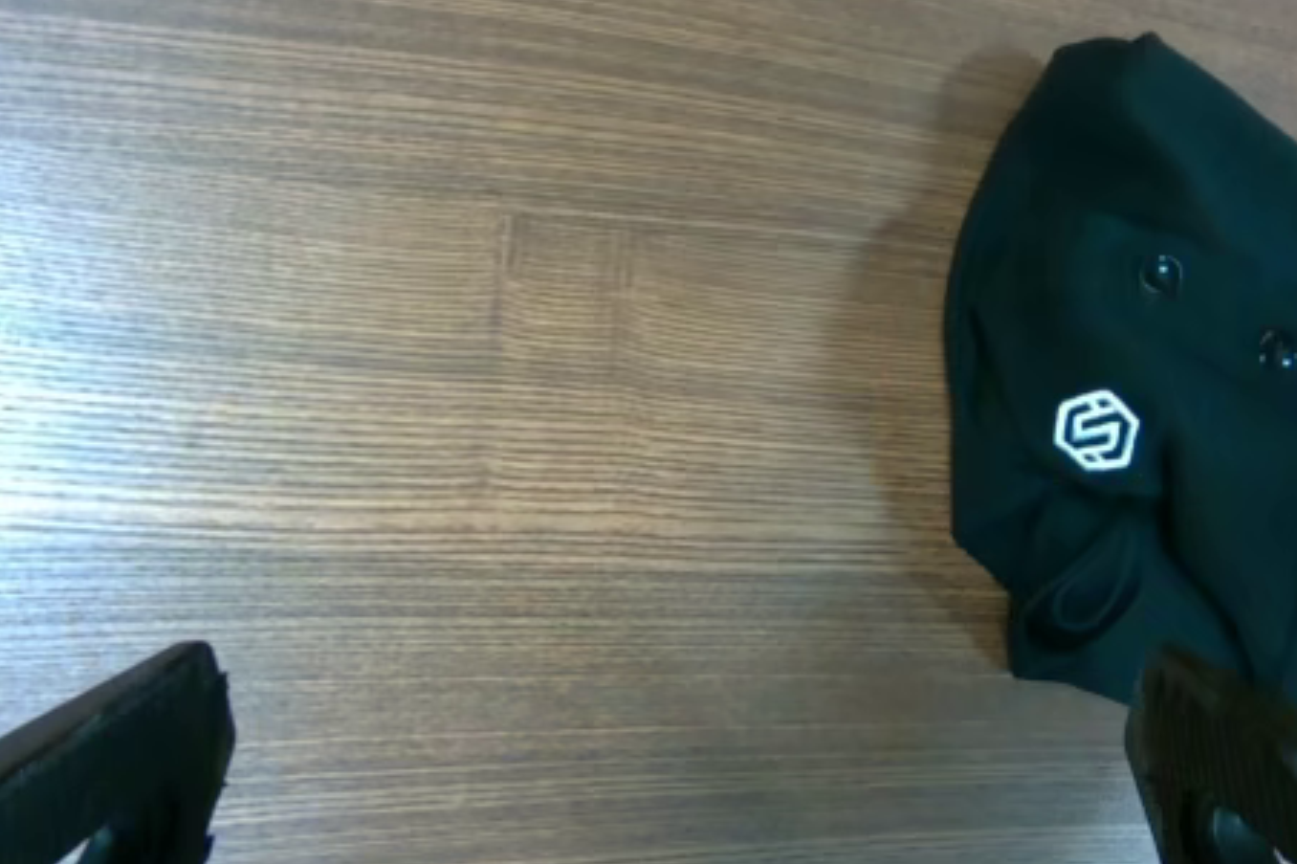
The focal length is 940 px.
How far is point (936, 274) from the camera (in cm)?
31.7
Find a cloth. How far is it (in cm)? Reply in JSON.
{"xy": [1281, 406], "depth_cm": 27.6}
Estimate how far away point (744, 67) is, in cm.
30.6
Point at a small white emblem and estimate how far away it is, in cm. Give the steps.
Position in the image: (1097, 426)
Opposite edges: (1054, 430), (1137, 430)
Size in pixels = 1137 - 1054 = 83 px
True size ~ 2.3 cm
Distance from the camera = focal length * true size / size in pixels = 940 * 2.3 / 83 = 26.0 cm
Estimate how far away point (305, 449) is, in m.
0.252
